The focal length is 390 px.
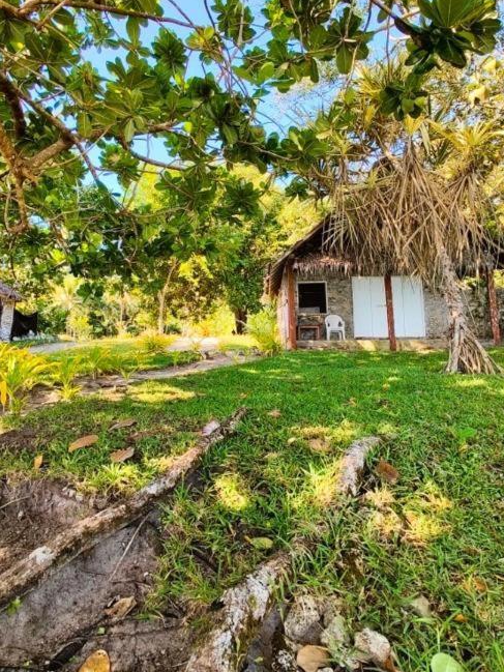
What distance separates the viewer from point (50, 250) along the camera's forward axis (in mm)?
3285

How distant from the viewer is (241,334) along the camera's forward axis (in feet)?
59.4

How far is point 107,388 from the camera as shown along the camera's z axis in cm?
513

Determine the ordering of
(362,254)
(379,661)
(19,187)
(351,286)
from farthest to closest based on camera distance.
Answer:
(351,286), (362,254), (19,187), (379,661)

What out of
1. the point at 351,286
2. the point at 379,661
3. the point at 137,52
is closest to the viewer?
the point at 379,661

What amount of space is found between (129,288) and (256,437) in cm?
167

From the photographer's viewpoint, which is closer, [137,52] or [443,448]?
[137,52]

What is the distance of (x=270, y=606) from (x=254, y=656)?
0.50ft

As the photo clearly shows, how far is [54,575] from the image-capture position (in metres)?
1.77

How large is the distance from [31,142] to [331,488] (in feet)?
9.23

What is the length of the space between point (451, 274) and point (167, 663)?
5965 millimetres

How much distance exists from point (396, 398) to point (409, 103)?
3.22 meters

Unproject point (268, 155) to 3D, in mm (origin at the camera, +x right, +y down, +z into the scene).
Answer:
(89, -1010, 2056)

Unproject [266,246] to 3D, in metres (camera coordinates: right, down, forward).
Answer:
(0.65, -4.37, 18.22)

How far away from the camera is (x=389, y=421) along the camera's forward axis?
3.32 m

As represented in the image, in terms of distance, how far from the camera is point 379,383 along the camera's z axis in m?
5.25

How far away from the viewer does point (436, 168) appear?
566cm

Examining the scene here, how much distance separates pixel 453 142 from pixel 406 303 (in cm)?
797

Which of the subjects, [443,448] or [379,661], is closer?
[379,661]

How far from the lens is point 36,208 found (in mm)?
2682

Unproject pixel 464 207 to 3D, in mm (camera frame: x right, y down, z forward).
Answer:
(3112, -1932, 5701)

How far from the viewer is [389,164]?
18.6 ft
